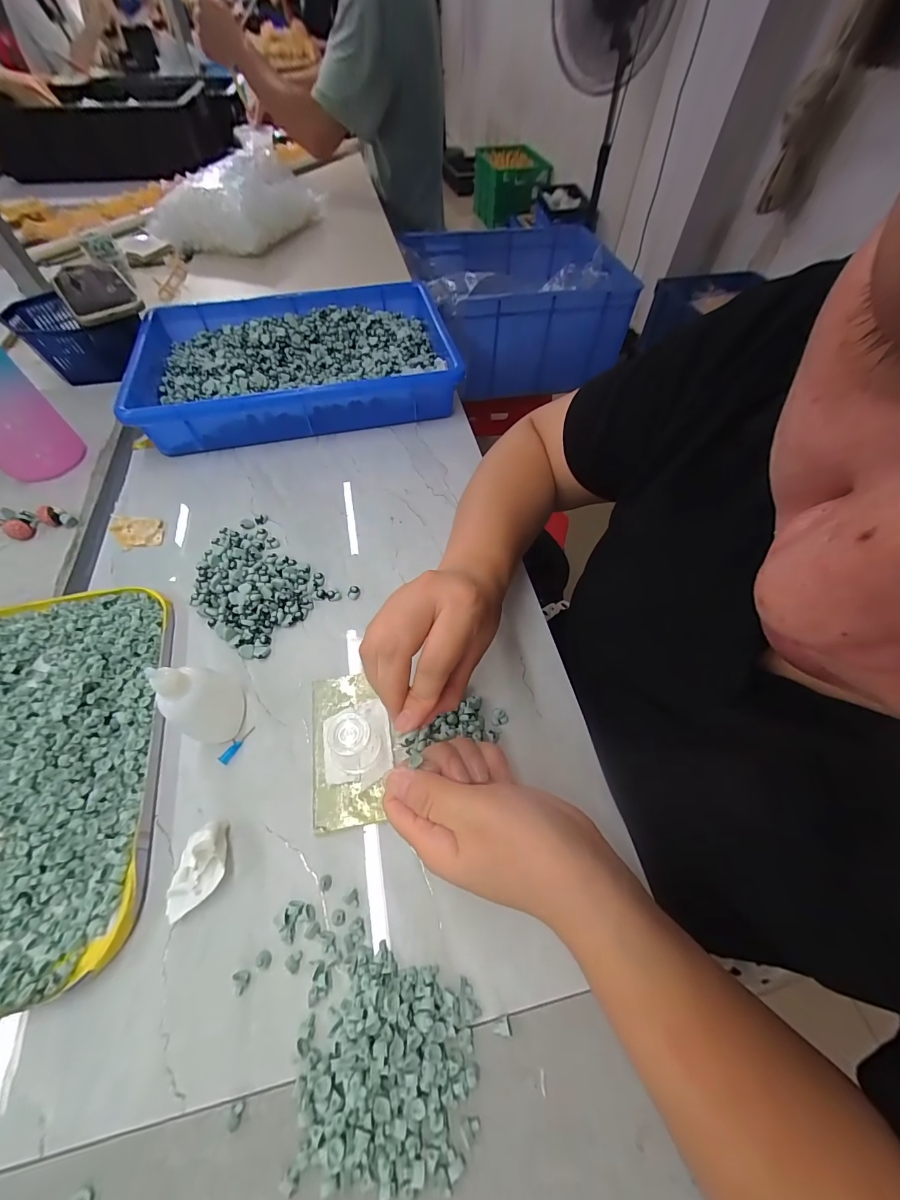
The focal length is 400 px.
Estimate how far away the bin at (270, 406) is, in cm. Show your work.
Endpoints: (115, 400), (459, 351)
Actual size ≈ 44.1 cm
Size in the image = √((459 − 115)² + (400 − 351)²) = 347 px
Distance = focal length × actual size / size in the image = 400 × 44.1 / 347 = 50.8 cm
